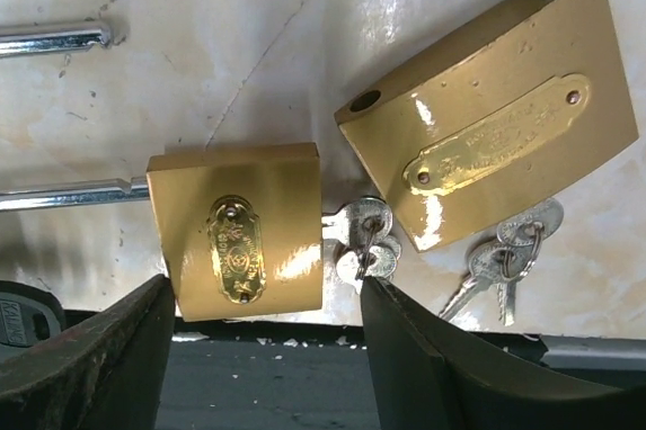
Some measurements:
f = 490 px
Prompt: If I wanted my jaws lined up with the gold padlock at x=236, y=196, how far would I slide sideways?
Response: Left: 8 millimetres.

Prompt: Which way, and how far, should the hand shift sideways to be centered on the brass padlock at x=497, y=116?
Response: Right: 56 millimetres.

Prompt: How much more must the gripper move forward for its fingers to be level with the brass padlock at x=497, y=116?
Response: 14 millimetres.

